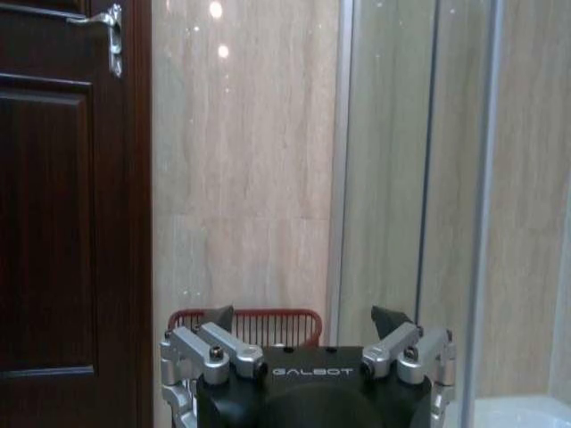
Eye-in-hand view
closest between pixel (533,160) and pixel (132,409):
pixel (132,409)
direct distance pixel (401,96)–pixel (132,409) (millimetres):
1038
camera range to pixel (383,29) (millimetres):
855
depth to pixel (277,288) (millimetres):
864
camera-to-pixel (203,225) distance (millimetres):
814
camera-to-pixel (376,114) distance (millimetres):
877
